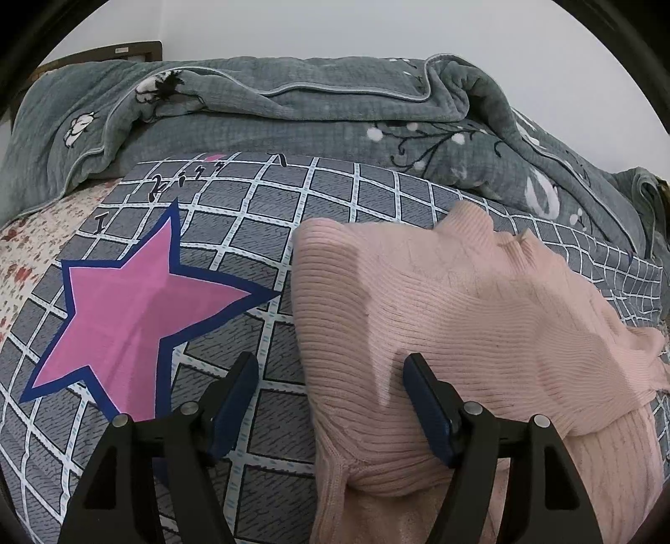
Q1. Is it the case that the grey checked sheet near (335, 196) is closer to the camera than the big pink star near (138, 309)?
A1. no

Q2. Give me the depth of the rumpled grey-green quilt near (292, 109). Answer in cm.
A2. roughly 24.4cm

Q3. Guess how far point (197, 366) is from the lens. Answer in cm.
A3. roughly 10.5cm

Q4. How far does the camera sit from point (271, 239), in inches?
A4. roughly 6.9in

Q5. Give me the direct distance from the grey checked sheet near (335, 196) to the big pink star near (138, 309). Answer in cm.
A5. roughly 17.3cm

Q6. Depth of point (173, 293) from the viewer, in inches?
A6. roughly 5.1in

